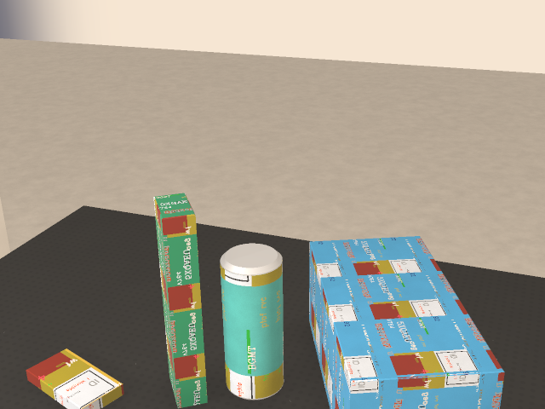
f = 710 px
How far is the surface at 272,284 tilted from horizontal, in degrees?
approx. 90°
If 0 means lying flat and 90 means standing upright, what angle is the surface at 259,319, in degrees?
approx. 90°
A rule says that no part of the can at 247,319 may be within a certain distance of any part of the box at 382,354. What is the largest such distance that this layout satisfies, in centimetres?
approx. 3.7 cm
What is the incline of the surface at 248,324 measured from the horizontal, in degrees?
approx. 90°
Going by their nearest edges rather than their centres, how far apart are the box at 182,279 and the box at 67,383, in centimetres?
approx. 4.3 cm
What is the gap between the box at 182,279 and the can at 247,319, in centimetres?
approx. 2.1 cm
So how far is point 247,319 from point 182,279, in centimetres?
approx. 6.5 cm
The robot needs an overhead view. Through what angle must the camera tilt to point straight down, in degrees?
approx. 67°
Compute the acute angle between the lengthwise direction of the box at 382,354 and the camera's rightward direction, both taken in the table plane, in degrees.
approx. 85°
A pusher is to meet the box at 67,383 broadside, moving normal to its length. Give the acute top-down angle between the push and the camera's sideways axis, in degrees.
approx. 49°
